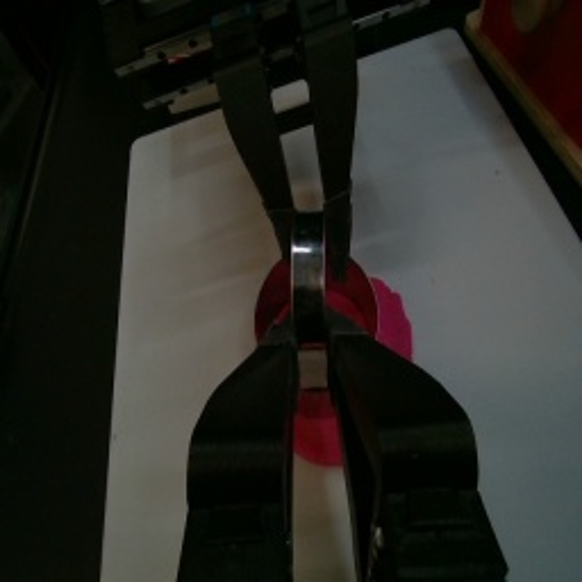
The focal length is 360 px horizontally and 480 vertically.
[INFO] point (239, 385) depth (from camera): 9.0 cm.
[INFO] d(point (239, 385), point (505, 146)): 23.3 cm.
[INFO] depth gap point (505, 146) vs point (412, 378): 14.8 cm.
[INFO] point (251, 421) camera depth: 7.7 cm.
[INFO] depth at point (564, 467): 16.7 cm.
